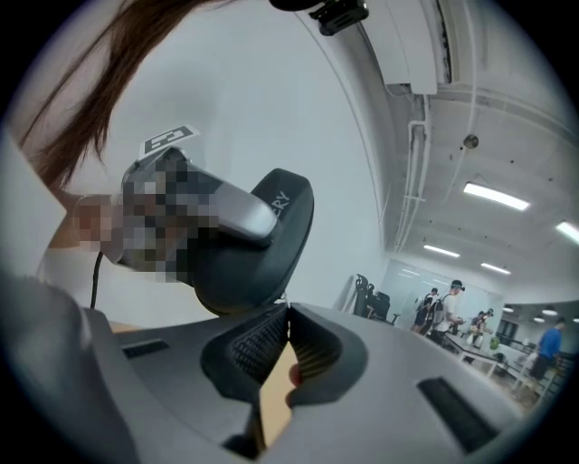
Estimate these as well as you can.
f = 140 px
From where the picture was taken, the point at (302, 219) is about 13 centimeters away.
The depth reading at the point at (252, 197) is 10 centimeters.
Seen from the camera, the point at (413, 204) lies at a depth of 205 centimeters.
